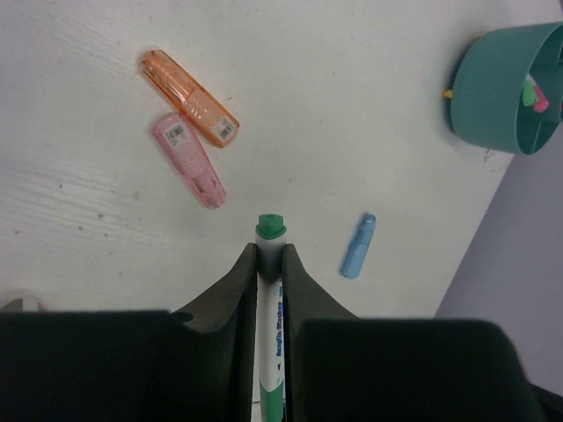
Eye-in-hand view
Operator: Estimate how far from the lens pixel (369, 266) is.
A. 291 millimeters
B. 468 millimeters
Robot: B. 468 millimeters
Operator: How far into the scene is pixel (291, 132), counting from the camera?
A. 323 millimeters
B. 151 millimeters
Robot: A. 323 millimeters
Operator: Quick one: depth of pixel (92, 225)?
A. 50 millimeters
B. 249 millimeters
C. 145 millimeters
D. 85 millimeters
Robot: B. 249 millimeters
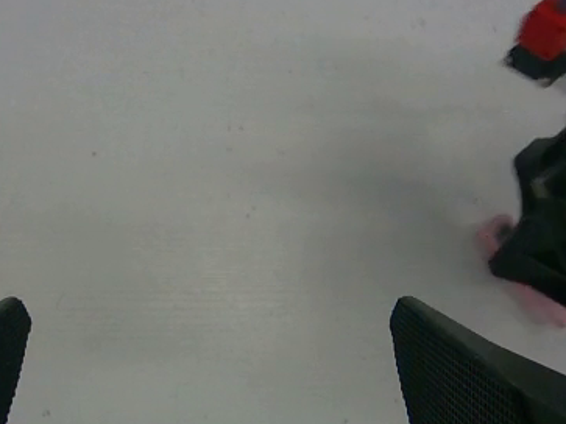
Operator: Estimate how far from the lens pixel (30, 64) is.
A. 630 millimeters
B. 216 millimeters
C. 369 millimeters
D. 126 millimeters
Robot: C. 369 millimeters
Operator: How far into the scene is pixel (314, 116), counting from the camera?
A. 868 millimeters
B. 413 millimeters
Robot: B. 413 millimeters
Operator: Quick one: depth of pixel (423, 236)?
A. 266 millimeters
B. 412 millimeters
Robot: B. 412 millimeters
